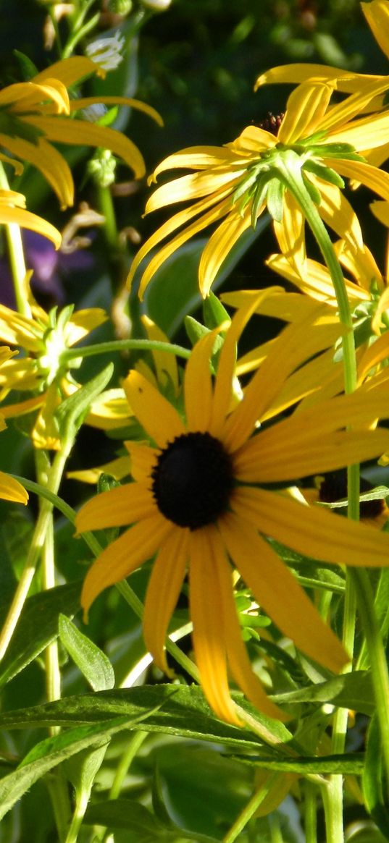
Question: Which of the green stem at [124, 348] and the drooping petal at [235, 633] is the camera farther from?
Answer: The green stem.

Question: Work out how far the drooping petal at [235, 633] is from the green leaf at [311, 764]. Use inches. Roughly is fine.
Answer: 1 inch.

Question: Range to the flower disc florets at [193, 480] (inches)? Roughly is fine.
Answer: 10 inches.

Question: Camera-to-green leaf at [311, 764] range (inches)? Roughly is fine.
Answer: 10 inches.

